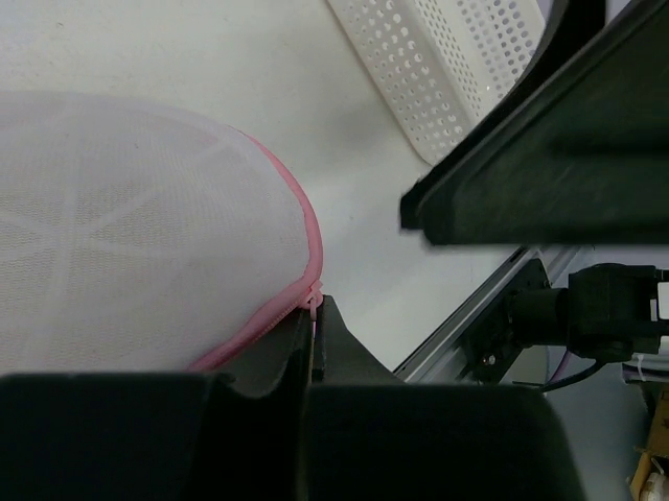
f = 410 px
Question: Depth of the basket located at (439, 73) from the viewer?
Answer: That's 13.1 inches.

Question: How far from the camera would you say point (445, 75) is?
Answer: About 13.0 inches from the camera.

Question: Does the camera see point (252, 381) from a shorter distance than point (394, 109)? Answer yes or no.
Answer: yes

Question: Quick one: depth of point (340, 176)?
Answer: I'd say 14.0 inches.

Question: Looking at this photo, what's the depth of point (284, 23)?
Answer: It's roughly 13.4 inches from the lens.

